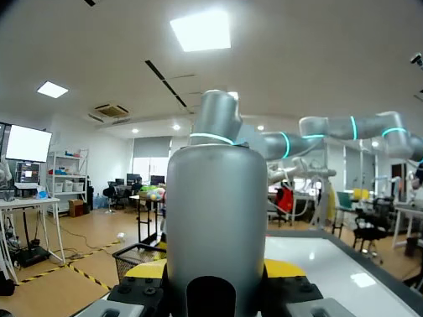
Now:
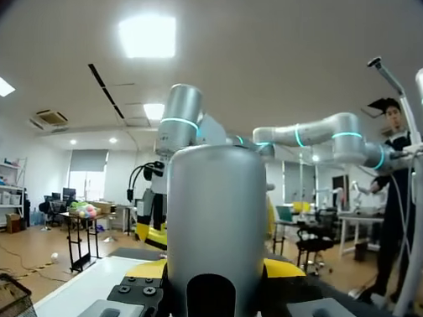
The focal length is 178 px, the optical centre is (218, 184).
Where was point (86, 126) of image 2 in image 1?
[149, 116]
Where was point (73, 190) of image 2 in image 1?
[137, 175]
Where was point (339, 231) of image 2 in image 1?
[394, 222]
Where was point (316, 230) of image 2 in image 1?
[373, 219]
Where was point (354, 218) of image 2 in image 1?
[409, 210]
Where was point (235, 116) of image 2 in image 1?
[296, 101]
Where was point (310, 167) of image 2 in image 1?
[370, 153]
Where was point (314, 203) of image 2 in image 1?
[373, 191]
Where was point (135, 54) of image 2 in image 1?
[191, 48]
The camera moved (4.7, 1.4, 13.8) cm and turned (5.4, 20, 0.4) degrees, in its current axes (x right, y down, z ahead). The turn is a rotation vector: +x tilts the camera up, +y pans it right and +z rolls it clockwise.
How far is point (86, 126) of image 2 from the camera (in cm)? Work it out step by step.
Same point in image 1: (149, 116)
Lens distortion: too large to triangulate
Estimated depth ~ 322.1 cm
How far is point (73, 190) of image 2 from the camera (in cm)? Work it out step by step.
Same point in image 1: (137, 175)
Lens distortion: too large to triangulate
Estimated depth ~ 382.5 cm
